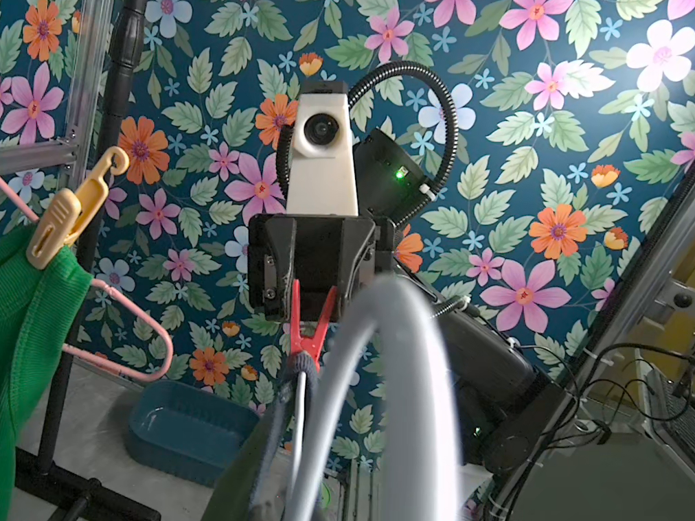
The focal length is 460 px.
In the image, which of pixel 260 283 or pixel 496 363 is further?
pixel 496 363

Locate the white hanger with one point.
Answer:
[415,458]

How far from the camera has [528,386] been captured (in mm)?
538

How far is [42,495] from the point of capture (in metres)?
0.648

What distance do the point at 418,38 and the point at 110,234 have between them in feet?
2.248

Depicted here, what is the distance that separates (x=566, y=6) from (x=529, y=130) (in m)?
0.174

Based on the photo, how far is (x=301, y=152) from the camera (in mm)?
293

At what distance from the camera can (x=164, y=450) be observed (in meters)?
0.769

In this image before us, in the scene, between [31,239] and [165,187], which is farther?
[165,187]

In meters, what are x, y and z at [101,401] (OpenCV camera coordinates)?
(-0.499, 0.268, 0.873)

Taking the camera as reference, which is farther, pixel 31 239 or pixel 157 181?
pixel 157 181

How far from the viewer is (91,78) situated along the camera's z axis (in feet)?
2.661

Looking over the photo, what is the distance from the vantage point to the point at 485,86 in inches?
31.30

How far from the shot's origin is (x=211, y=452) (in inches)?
34.38

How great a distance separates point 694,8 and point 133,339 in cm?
113.5

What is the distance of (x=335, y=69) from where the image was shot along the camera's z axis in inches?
31.51

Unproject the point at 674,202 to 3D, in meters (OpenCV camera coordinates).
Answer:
(0.528, -0.089, 0.830)

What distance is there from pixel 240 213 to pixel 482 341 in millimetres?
541
